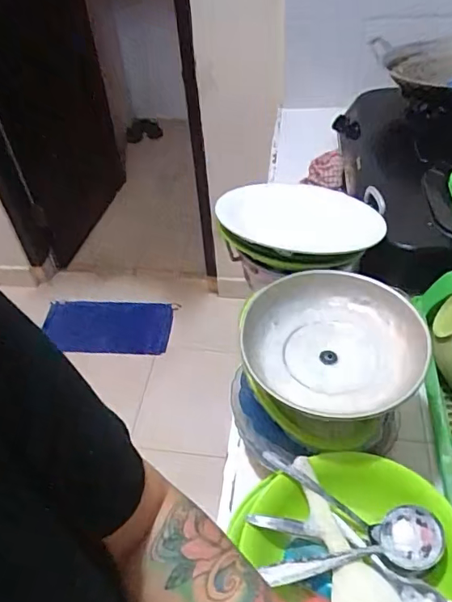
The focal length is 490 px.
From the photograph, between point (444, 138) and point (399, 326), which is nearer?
point (399, 326)

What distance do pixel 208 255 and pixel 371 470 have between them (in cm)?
155.0

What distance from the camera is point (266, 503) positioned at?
52.4 centimetres

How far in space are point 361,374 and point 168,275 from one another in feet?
5.336

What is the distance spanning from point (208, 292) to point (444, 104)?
1199 millimetres

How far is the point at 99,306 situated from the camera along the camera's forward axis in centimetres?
190.9

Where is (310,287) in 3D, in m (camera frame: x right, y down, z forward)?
(0.109, -0.018, 0.637)

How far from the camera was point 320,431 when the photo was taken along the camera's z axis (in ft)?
1.924

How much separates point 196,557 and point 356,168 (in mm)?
872

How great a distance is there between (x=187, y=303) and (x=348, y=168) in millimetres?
1150

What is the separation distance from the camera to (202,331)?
194.5cm

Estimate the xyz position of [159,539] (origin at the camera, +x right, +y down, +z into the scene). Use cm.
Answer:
(-4.9, 17.6, 36.2)

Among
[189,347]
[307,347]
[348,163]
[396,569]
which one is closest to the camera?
[396,569]

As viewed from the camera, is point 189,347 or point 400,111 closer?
point 400,111

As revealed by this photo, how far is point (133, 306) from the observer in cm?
192.7

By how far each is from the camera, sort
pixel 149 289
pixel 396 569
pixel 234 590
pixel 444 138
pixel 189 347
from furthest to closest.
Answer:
1. pixel 149 289
2. pixel 189 347
3. pixel 444 138
4. pixel 396 569
5. pixel 234 590

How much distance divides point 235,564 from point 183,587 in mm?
41

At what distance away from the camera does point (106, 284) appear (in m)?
2.208

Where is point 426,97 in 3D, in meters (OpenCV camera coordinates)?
(0.411, -0.418, 1.019)

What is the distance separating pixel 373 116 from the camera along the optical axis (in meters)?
1.145

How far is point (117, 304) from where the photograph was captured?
1925mm

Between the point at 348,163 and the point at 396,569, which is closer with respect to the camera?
the point at 396,569

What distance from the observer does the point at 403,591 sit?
1.520ft
